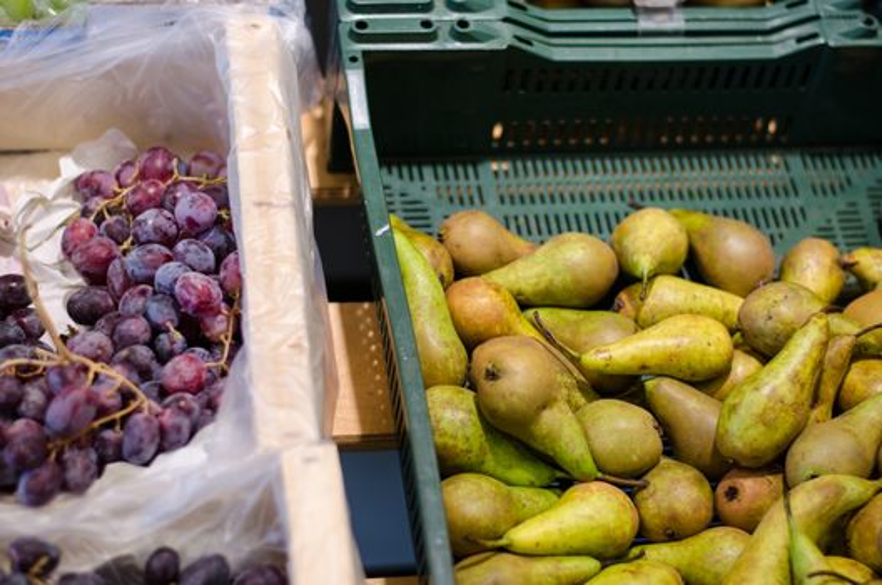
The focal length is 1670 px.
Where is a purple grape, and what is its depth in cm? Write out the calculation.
Pixel: (141, 438)
Edge pixels: (136, 463), (144, 413)
Apparent span = sqrt((144 - 136)^2 + (463 - 413)^2) = 51 px
Actual span ≈ 3.0 cm
Depth = focal length * actual span / apparent span = 1670 * 3.0 / 51 = 98.2 cm
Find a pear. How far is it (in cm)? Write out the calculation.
Pixel: (578, 525)
Edge pixels: (486, 544), (635, 512)
Apparent span = sqrt((635 - 486)^2 + (544 - 512)^2) = 152 px
Actual span ≈ 9.8 cm
Depth = focal length * actual span / apparent span = 1670 * 9.8 / 152 = 107.7 cm
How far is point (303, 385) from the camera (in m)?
1.005
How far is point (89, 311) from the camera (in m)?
1.105
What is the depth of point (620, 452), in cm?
111.5
